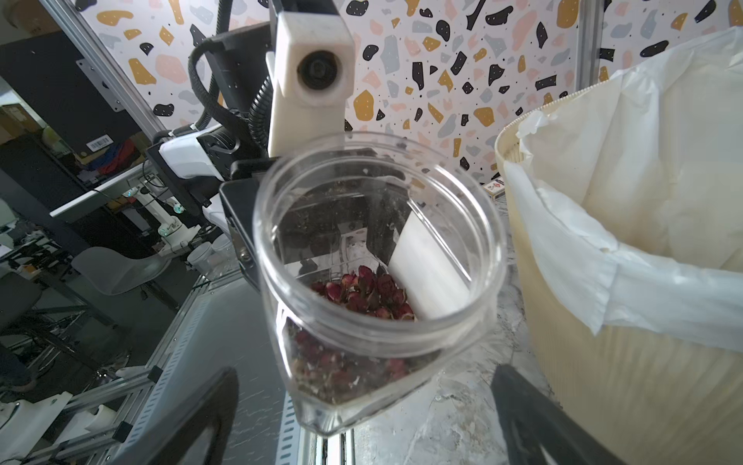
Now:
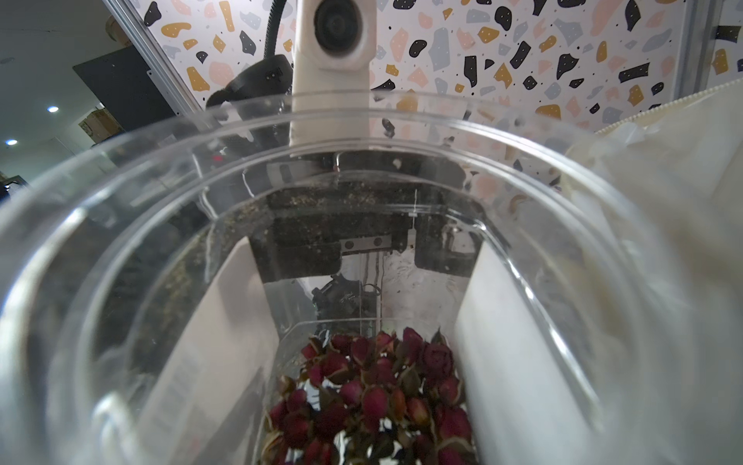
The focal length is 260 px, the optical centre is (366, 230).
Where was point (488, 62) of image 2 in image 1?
[432, 68]
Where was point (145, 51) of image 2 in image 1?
[78, 38]
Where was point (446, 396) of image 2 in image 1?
moved
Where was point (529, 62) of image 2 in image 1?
[466, 70]
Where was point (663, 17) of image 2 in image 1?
[563, 38]
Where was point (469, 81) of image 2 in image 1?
[417, 84]
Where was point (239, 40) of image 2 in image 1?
[189, 34]
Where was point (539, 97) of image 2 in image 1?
[476, 101]
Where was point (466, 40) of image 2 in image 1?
[413, 47]
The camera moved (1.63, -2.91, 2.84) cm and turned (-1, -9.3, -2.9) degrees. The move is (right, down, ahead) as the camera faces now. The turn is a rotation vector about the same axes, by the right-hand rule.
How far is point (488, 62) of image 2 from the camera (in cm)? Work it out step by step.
Same point in image 1: (432, 68)
Lens distortion: small, but non-square pixels can throw off triangulation
Depth by eye ≈ 56.4 cm
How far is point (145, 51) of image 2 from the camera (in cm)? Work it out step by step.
Same point in image 1: (78, 38)
Lens distortion: small, but non-square pixels can throw off triangulation
Depth by eye ≈ 57.6 cm
